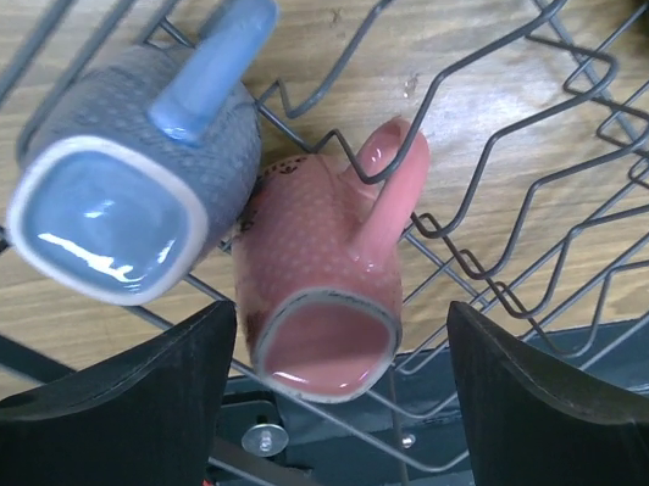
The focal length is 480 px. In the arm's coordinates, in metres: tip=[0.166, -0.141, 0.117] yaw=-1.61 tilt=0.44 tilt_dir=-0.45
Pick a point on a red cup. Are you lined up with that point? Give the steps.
Red cup: at (327, 290)
Where the gripper would land: (340, 313)
Offset right in the picture ≈ -0.004 m
Offset up in the picture ≈ 0.012 m
Picture right, in the arm's axes = (cos(yaw), sin(yaw)) = (cos(-1.61), sin(-1.61)) = (-0.039, -0.999)
Picture up, in the arm's axes = (-sin(yaw), cos(yaw)) = (0.999, -0.039)
Move = offset right · picture right + offset up · picture up = -0.004 · (-0.039, -0.999) + 0.012 · (0.999, -0.039) = (0.012, 0.004) m
Target = tip + move = (0.166, -0.141) + (0.012, 0.004) = (0.178, -0.137) m
Distance to move = √(0.012² + 0.004²) = 0.013 m
Lined up (within 0.02 m)? 0.013 < 0.02, so yes
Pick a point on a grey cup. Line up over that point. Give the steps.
Grey cup: at (132, 199)
Where the gripper would land: (340, 313)
Offset right in the picture ≈ -0.051 m
Offset up in the picture ≈ 0.044 m
Picture right, in the arm's axes = (cos(yaw), sin(yaw)) = (cos(-1.61), sin(-1.61)) = (-0.039, -0.999)
Picture up, in the arm's axes = (-sin(yaw), cos(yaw)) = (0.999, -0.039)
Move = offset right · picture right + offset up · picture up = -0.051 · (-0.039, -0.999) + 0.044 · (0.999, -0.039) = (0.046, 0.049) m
Target = tip + move = (0.166, -0.141) + (0.046, 0.049) = (0.212, -0.092) m
Distance to move = √(0.046² + 0.049²) = 0.067 m
Lined up before moving (within 0.02 m)? 0.067 ≥ 0.02, so no
